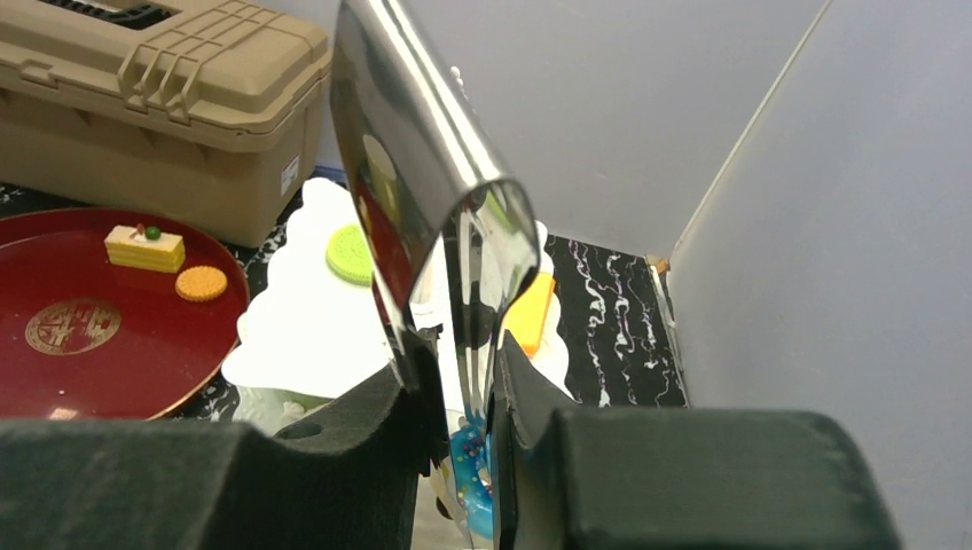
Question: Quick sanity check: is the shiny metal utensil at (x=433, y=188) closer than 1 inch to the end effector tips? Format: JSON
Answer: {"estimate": false}

